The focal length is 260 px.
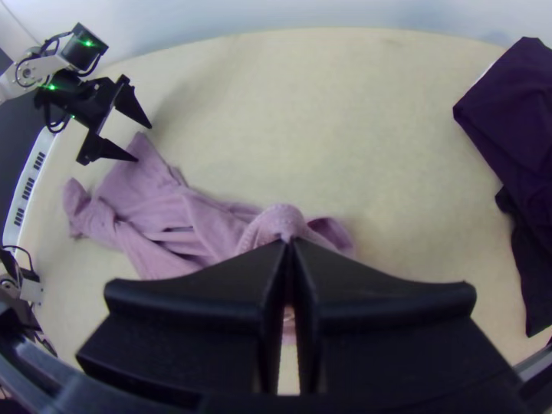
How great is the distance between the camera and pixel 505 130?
0.546 feet

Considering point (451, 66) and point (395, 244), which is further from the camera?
point (451, 66)

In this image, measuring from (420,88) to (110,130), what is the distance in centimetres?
58.6

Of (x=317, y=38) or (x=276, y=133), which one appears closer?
(x=276, y=133)

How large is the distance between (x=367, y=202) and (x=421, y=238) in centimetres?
6.6

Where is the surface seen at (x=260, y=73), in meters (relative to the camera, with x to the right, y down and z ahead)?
(-0.027, -0.205, 0.369)

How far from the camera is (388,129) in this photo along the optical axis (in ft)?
0.883

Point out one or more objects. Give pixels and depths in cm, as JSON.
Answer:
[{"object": "t-shirt", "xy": [162, 208], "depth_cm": 31.6}]

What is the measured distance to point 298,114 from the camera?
0.316m

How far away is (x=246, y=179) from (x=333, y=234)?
0.127m

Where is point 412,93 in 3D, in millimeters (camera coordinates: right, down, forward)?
(168, -136, 272)

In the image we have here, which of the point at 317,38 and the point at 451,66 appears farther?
the point at 317,38

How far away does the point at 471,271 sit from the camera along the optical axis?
19.3 centimetres

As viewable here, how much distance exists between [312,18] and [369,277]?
51.6cm

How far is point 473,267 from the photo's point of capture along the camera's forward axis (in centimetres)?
19.4

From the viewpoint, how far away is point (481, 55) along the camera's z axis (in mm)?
249

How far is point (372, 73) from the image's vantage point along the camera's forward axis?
0.300 m

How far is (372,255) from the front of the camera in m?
0.234
